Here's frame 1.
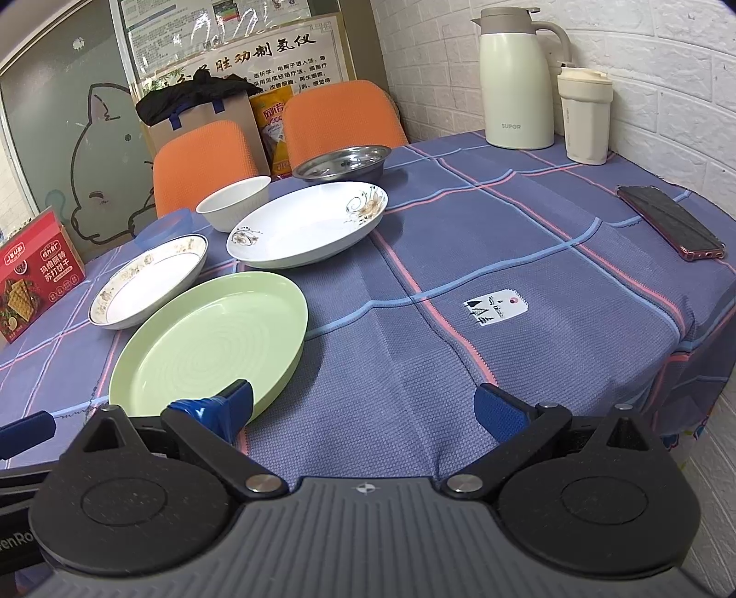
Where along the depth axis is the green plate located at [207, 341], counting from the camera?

10.3 inches.

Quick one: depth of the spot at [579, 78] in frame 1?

The depth is 13.0 inches.

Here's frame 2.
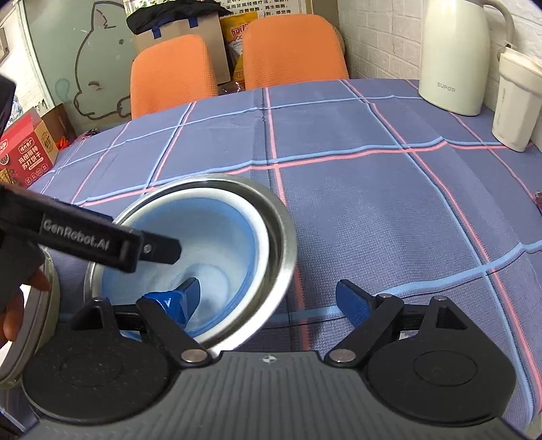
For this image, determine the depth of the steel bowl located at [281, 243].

It's about 4.8 inches away.

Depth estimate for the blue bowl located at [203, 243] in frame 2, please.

6.3 inches, roughly.

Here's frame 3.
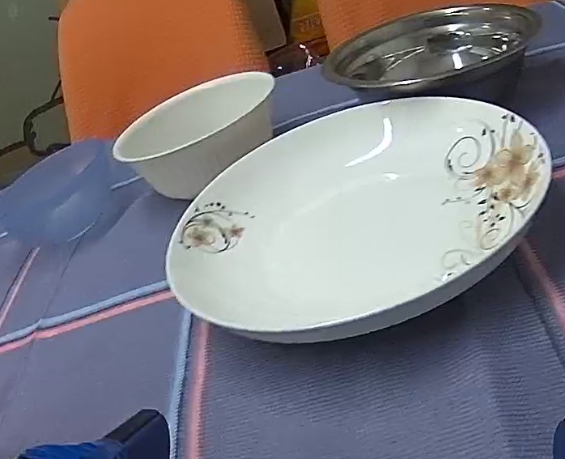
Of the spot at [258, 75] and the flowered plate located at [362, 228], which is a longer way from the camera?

the spot at [258, 75]

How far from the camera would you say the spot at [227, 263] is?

Around 11.4 inches.

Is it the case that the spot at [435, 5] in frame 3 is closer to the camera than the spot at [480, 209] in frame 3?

no

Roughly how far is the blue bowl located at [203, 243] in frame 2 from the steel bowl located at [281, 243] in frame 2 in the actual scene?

They're about 2.4 inches apart.

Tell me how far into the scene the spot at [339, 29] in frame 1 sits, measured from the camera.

Depth: 43.1 inches.

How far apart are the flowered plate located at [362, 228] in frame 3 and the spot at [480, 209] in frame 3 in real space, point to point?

2.3 inches or so.

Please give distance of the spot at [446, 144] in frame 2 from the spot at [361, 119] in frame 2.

Straight line: 4.7 inches.

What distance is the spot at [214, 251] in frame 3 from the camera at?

It's roughly 11.6 inches from the lens.

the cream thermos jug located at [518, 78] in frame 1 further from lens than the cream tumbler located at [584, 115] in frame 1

yes

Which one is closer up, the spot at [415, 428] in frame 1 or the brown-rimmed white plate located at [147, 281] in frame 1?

The spot at [415, 428] in frame 1, it seems.

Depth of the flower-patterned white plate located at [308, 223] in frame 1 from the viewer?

I'd estimate 15.7 inches.

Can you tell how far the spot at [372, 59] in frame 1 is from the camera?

I'd estimate 47.7 inches.

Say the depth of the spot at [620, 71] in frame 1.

Looks like 12.5 inches.

